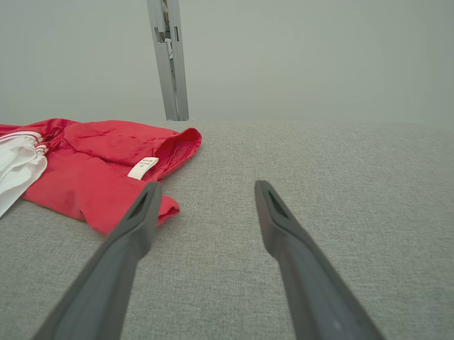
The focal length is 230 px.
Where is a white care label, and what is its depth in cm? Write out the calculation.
Pixel: (147, 162)
Opposite edges: (132, 177), (152, 157)
Size in pixels = sqrt((152 - 132)^2 + (177 - 157)^2) = 28 px
Physical size: about 3.1 cm
Depth = focal length * physical size / size in pixels = 230 * 3.1 / 28 = 25.5 cm
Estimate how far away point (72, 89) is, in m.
0.76
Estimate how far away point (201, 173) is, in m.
0.28
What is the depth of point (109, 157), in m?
0.30
